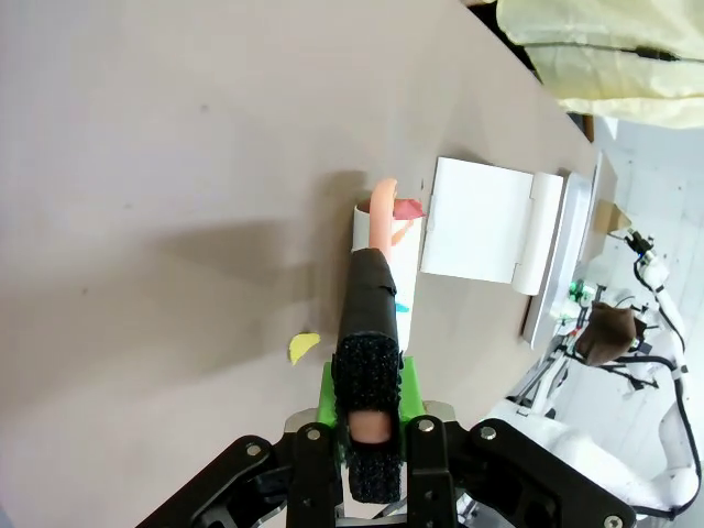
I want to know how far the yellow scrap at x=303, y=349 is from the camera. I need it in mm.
262
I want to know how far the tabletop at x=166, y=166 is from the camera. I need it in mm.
156
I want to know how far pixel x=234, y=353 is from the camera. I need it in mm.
218
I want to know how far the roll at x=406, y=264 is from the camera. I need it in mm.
319
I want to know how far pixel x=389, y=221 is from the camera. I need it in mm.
220
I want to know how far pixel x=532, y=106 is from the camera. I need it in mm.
458
